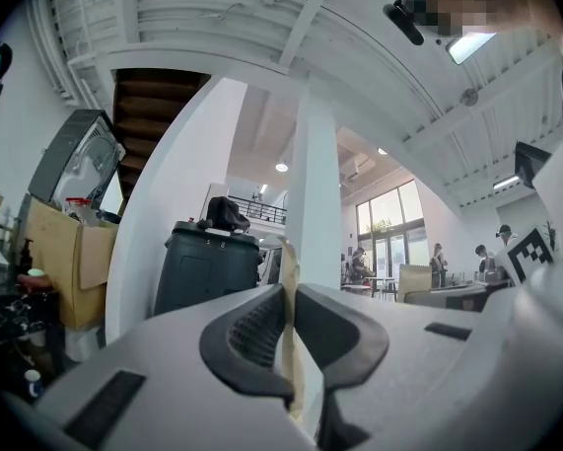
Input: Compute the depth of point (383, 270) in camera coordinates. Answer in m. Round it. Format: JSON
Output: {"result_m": 5.1}
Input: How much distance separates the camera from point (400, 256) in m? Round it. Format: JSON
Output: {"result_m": 4.5}
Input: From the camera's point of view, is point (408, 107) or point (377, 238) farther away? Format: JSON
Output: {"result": "point (377, 238)"}
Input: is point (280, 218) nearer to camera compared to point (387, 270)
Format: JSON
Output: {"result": false}
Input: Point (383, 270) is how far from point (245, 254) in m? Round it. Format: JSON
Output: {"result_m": 6.2}
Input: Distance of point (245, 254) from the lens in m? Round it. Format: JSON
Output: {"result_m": 0.8}
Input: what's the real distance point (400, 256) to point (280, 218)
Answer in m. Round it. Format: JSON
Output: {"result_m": 5.2}
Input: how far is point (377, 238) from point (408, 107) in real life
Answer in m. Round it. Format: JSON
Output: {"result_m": 5.6}
